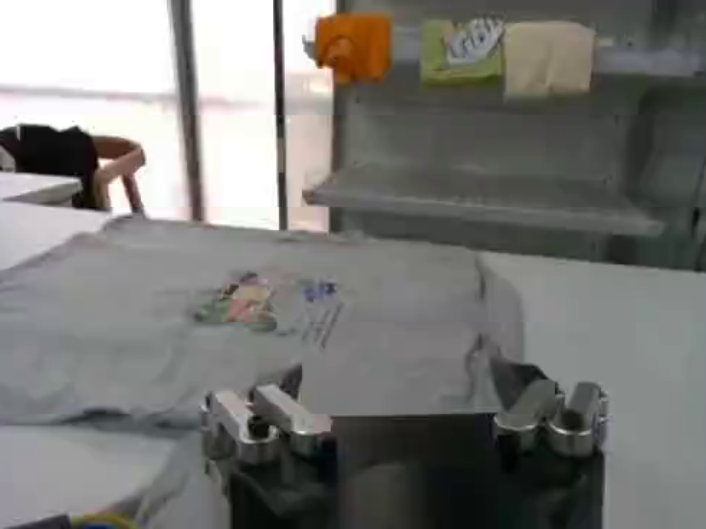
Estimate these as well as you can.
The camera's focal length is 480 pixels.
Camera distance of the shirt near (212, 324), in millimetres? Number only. 457
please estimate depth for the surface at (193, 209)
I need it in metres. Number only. 2.091
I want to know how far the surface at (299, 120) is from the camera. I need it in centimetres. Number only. 182.3
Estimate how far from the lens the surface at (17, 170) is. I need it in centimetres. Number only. 179.6
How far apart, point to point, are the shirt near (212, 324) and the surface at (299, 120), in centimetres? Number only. 149.3
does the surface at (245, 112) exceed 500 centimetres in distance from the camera No.
